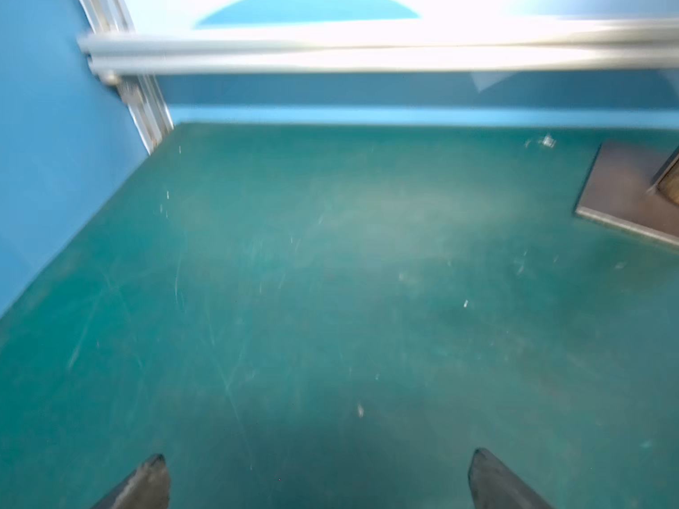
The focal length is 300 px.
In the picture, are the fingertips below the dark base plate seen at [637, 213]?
Yes.

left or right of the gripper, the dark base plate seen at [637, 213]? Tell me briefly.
That's right.

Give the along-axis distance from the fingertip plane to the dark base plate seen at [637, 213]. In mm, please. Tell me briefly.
Roughly 173 mm ahead of the tips.

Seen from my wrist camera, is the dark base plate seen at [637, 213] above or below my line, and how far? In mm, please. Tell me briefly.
About 29 mm up.

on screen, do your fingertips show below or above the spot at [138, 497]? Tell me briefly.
In the picture, the fingertips are above the spot at [138, 497].

